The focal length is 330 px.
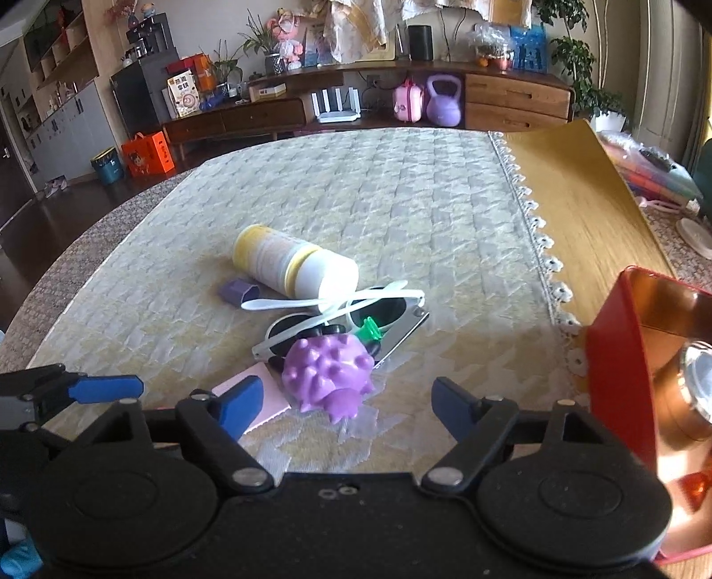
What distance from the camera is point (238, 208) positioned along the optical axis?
0.39 meters

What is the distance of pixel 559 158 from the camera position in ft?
1.32

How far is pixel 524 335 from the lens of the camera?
0.21m

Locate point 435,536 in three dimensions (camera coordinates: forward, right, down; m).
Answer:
(0.042, 0.014, 0.037)

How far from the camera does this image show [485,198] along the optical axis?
34.4cm

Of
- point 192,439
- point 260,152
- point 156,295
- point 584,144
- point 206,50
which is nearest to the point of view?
point 192,439

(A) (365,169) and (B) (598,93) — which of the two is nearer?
(A) (365,169)

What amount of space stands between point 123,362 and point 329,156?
39.3 centimetres

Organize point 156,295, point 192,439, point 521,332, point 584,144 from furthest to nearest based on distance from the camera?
point 584,144 → point 156,295 → point 521,332 → point 192,439

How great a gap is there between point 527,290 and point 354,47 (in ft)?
5.95

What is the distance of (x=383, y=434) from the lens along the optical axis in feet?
0.60

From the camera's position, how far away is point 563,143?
407 millimetres

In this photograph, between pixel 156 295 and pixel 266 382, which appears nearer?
pixel 266 382

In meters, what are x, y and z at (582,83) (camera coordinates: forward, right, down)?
(0.982, 1.074, -1.013)

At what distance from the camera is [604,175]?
340mm

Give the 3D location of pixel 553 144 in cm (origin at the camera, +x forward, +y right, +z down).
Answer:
(42.0, 33.2, -25.9)

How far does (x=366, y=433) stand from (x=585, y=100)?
164.5 cm

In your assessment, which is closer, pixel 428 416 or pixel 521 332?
pixel 428 416

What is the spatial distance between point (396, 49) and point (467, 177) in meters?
1.59

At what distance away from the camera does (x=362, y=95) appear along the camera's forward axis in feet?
5.43

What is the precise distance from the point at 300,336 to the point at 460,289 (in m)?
0.13

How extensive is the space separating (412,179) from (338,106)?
1.60m

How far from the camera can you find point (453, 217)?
322mm
